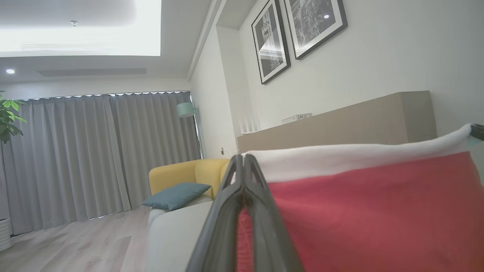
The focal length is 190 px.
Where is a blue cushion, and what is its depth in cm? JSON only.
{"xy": [176, 194], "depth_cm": 165.5}
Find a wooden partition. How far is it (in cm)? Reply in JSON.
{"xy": [359, 121], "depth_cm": 77.1}
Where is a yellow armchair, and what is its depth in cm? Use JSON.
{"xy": [182, 173], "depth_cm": 274.6}
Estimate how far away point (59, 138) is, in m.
2.879
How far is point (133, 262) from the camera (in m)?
1.450
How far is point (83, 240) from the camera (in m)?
2.055
